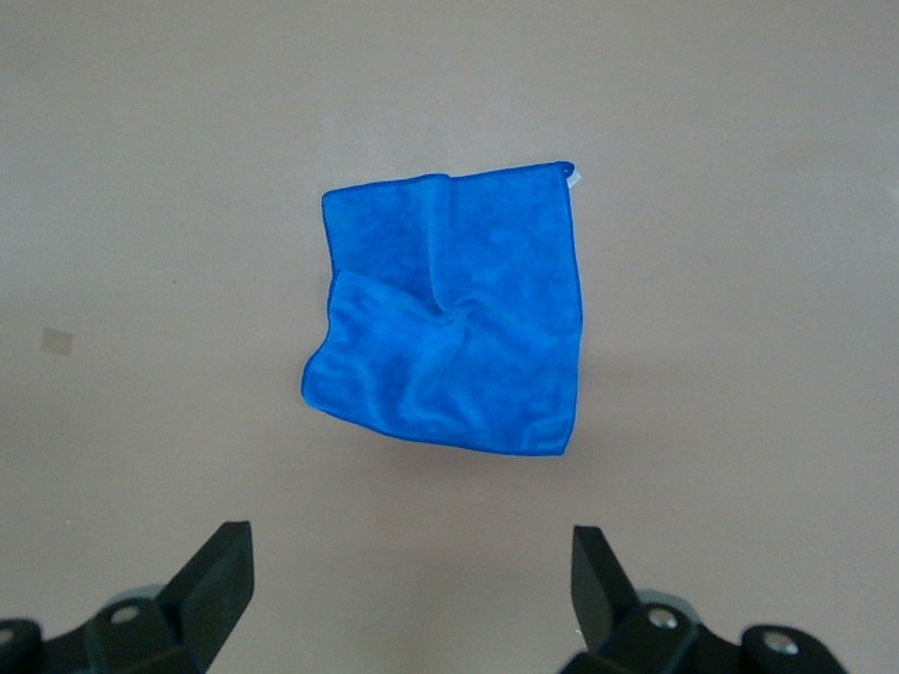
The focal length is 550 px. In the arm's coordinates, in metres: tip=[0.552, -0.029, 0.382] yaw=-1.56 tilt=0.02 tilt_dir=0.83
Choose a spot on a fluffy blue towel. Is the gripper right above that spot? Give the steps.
Fluffy blue towel: pixel (451, 347)
Spot straight below the gripper: (443, 359)
Gap right in the image: about 0.008 m
Gap up in the image: about 0.012 m
Image right, in the arm's axes = (cos(yaw), sin(yaw)) = (cos(-1.56), sin(-1.56)) = (0.011, -1.000)
Image up, in the arm's axes = (-sin(yaw), cos(yaw)) = (1.000, 0.011)
Move = gap right * image right + gap up * image up = 0.008 * (0.011, -1.000) + 0.012 * (1.000, 0.011) = (0.012, -0.008) m
Goal = tip + move = (0.552, -0.029) + (0.012, -0.008) = (0.564, -0.037) m
Distance to move = sqrt(0.012^2 + (-0.008)^2) = 0.014 m
Lined up (within 0.02 m)? 0.014 < 0.02, so yes
